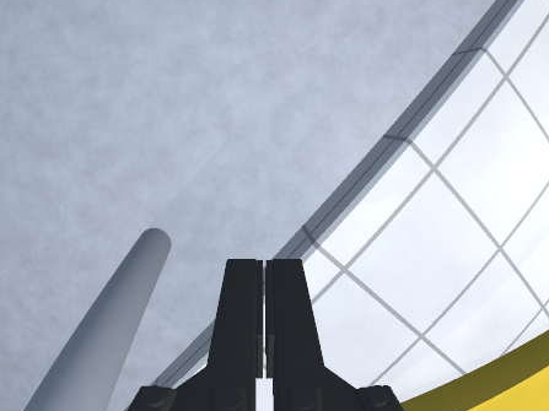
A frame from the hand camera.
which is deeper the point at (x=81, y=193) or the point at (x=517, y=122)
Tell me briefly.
The point at (x=81, y=193), by depth.
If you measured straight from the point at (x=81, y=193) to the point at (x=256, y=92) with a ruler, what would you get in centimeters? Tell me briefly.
Just about 53.6 cm.
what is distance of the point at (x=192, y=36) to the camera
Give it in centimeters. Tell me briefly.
93.3 cm, roughly.
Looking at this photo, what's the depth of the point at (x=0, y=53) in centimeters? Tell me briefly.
It's about 87.2 cm away.
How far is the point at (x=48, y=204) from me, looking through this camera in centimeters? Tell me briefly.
It's roughly 98.2 cm from the lens.
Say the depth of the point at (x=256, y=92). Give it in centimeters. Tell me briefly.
Somewhere near 98.4 cm.
